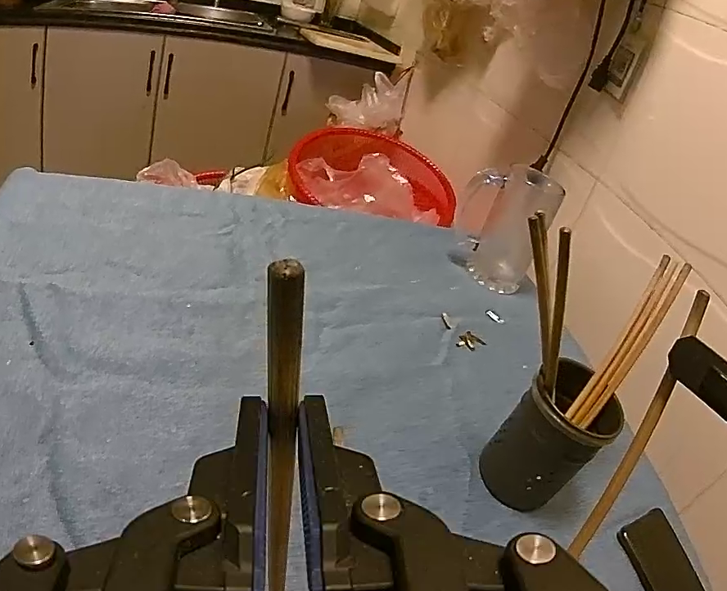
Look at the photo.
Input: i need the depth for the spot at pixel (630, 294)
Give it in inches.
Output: 25.7 inches
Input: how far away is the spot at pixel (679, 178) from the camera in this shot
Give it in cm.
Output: 57.3 centimeters
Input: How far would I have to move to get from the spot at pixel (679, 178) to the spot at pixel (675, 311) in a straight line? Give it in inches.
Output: 6.8 inches
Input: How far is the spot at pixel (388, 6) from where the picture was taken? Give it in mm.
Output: 1496 millimeters
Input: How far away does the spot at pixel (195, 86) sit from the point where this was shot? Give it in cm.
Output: 135.8 centimeters
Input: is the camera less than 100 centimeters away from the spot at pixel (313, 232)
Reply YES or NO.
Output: YES
